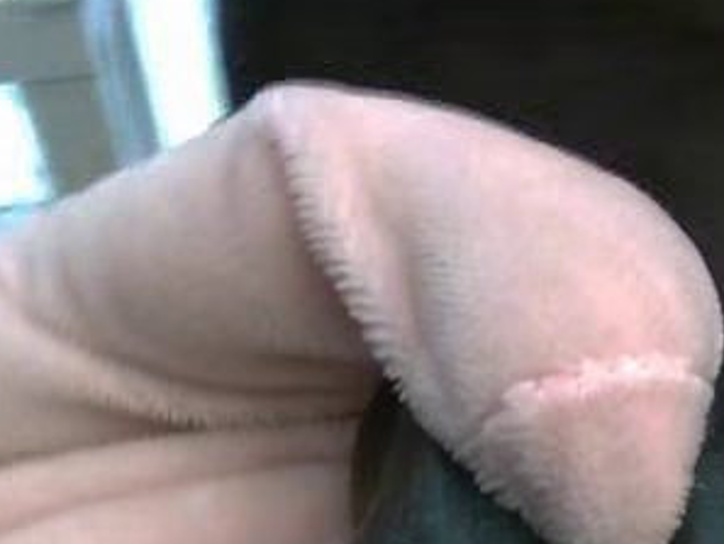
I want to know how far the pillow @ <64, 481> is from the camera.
11.1 cm.
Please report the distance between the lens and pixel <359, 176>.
8.1 cm.
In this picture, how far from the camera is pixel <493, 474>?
6.1 cm.
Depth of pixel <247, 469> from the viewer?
10.7 cm.
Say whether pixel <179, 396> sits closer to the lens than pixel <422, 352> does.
No.
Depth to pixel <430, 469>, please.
6.3 cm.
